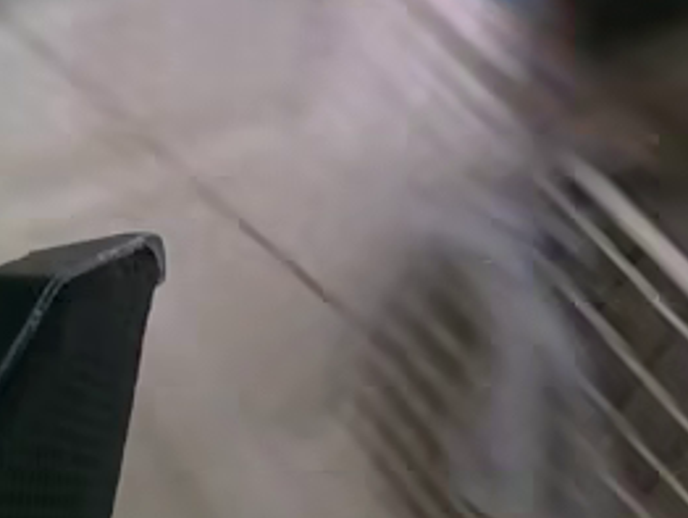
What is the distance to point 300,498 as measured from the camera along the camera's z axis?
28.5 cm

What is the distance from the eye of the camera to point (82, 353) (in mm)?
81

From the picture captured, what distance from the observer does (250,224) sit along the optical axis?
35.5cm

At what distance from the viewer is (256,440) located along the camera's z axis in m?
0.296

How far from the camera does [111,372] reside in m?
0.089

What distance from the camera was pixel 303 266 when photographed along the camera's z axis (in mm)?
344
